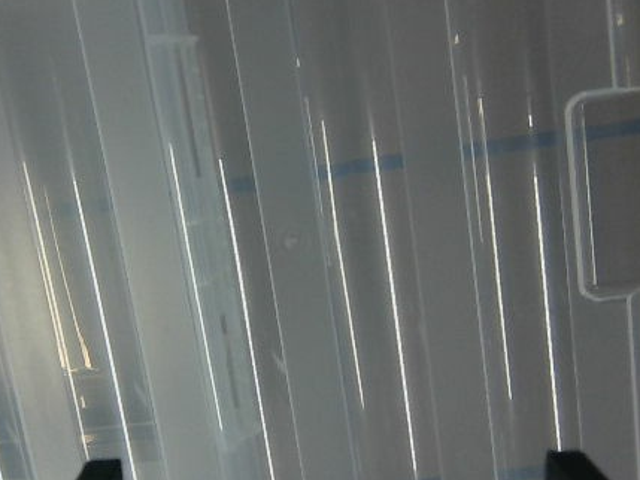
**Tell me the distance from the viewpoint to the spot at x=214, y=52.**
Close to 0.443 meters.

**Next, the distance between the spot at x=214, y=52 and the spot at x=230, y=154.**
Roughly 0.067 meters.

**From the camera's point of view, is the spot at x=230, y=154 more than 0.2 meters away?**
yes

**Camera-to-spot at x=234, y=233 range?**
Close to 0.469 meters.

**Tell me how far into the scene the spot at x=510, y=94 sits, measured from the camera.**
Around 0.455 meters.

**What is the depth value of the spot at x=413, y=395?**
The camera is 0.500 meters from the spot at x=413, y=395.

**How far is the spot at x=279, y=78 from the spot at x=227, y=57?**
Roughly 0.037 meters in a straight line.

